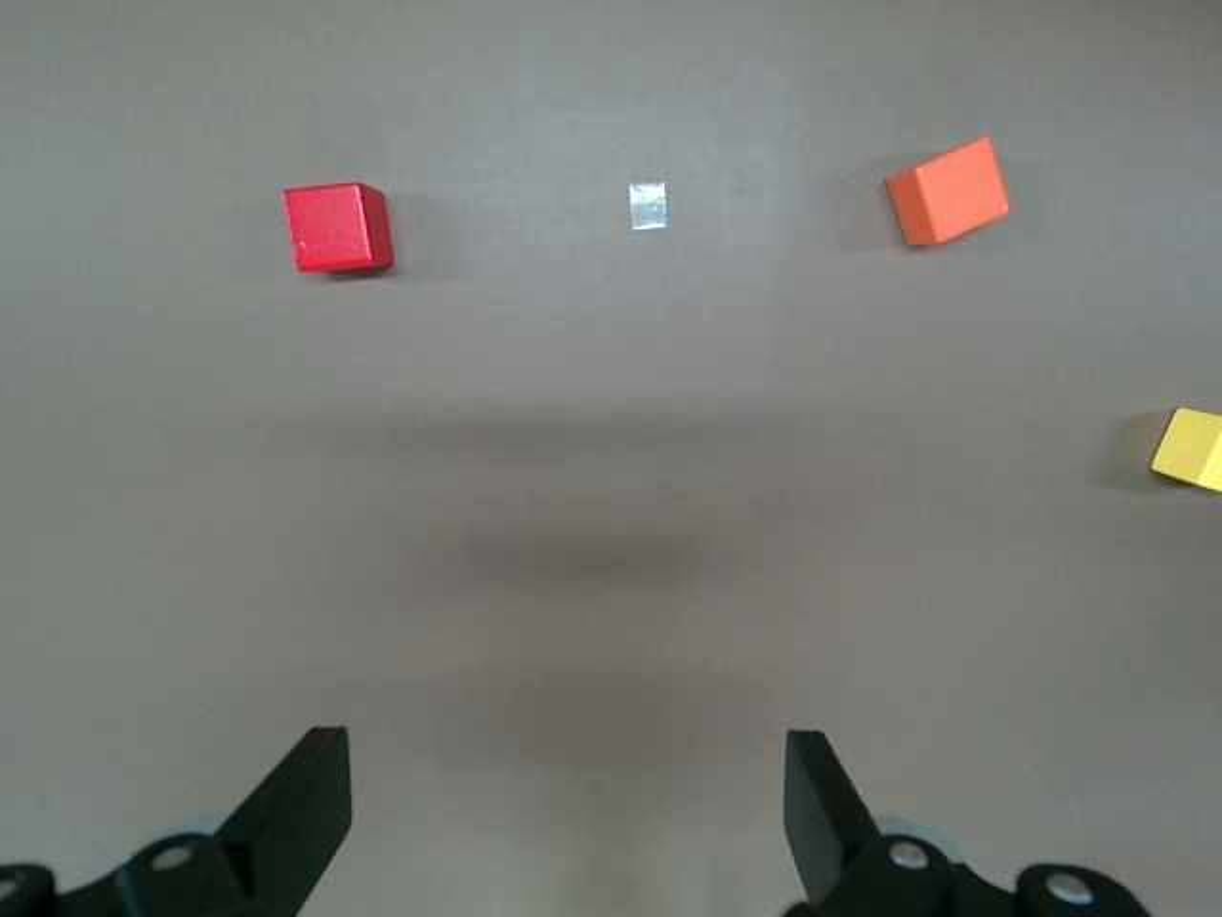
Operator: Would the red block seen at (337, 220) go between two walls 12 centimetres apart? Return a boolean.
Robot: true
